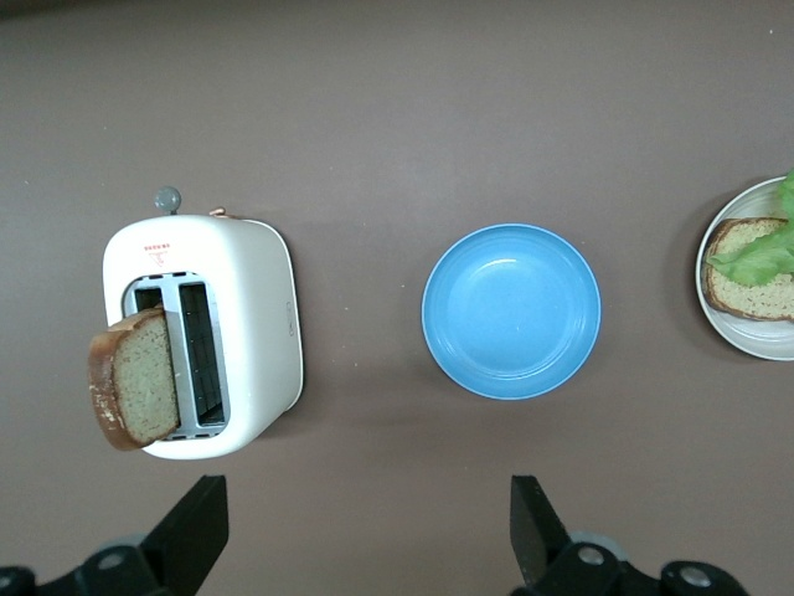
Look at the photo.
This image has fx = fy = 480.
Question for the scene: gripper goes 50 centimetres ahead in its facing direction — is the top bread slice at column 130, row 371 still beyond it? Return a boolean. false
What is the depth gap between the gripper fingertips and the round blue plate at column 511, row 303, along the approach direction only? 39 centimetres
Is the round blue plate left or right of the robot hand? right
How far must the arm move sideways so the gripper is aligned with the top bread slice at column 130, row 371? 20 centimetres to the left
